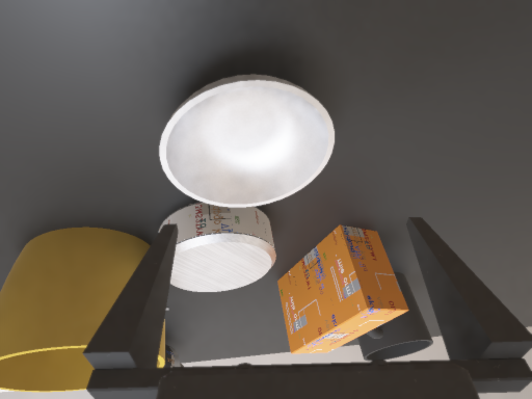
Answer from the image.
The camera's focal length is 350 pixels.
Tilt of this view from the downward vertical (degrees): 54 degrees
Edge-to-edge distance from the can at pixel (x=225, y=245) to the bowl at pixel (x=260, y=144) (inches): 0.8 inches
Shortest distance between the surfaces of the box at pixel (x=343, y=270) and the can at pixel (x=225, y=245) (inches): 2.2 inches
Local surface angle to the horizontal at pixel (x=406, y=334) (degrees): 90 degrees
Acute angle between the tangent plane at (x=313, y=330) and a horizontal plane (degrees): 90 degrees
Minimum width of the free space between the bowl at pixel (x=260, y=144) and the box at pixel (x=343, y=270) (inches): 3.9 inches
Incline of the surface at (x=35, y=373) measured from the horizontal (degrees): 90 degrees
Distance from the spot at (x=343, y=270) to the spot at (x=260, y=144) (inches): 5.4 inches
